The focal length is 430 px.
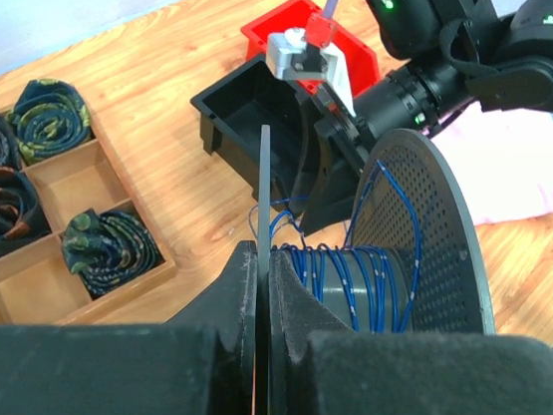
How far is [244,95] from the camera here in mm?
572

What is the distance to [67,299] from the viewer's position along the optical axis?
0.45 metres

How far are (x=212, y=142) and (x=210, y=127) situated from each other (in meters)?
0.03

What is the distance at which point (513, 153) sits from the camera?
621 millimetres

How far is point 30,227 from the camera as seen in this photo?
420 mm

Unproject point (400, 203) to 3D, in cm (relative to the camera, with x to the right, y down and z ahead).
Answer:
(5.2, -0.2, 18.4)

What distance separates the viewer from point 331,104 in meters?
0.34

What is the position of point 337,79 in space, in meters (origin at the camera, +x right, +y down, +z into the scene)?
(0.046, -0.097, 0.324)

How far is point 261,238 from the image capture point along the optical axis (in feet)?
0.42

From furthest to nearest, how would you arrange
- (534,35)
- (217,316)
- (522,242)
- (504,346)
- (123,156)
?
(522,242)
(123,156)
(534,35)
(217,316)
(504,346)

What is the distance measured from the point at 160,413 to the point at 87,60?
25.41 inches

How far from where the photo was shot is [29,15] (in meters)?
0.52

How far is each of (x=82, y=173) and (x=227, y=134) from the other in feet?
0.61

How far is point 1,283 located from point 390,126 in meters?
0.42

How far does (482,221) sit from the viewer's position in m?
0.58

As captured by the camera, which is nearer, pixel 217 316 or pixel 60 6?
pixel 217 316

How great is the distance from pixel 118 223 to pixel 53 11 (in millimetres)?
308

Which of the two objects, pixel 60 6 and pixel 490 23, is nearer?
pixel 490 23

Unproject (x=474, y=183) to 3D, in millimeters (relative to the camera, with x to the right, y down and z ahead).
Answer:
(267, -33, 584)

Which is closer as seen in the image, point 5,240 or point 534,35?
point 534,35

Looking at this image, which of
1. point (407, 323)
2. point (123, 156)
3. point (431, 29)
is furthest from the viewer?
point (123, 156)

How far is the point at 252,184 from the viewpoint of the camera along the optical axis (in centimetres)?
53.7
